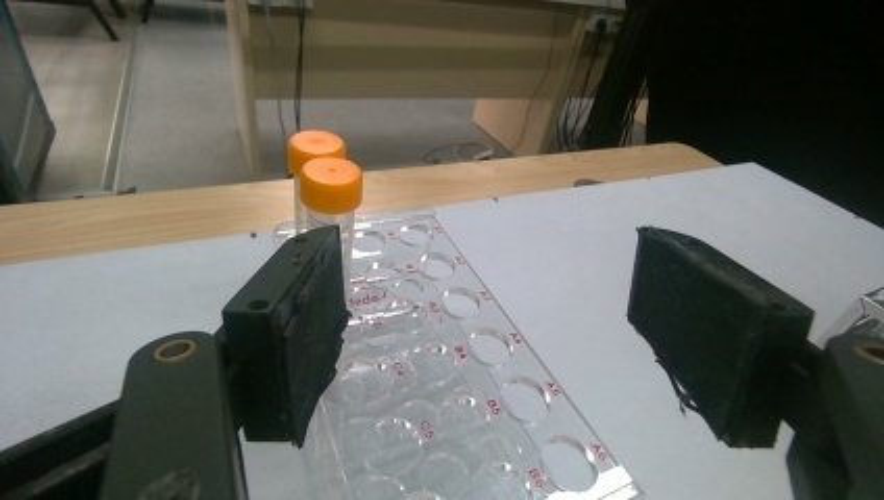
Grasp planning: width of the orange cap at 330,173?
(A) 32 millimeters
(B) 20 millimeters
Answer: B
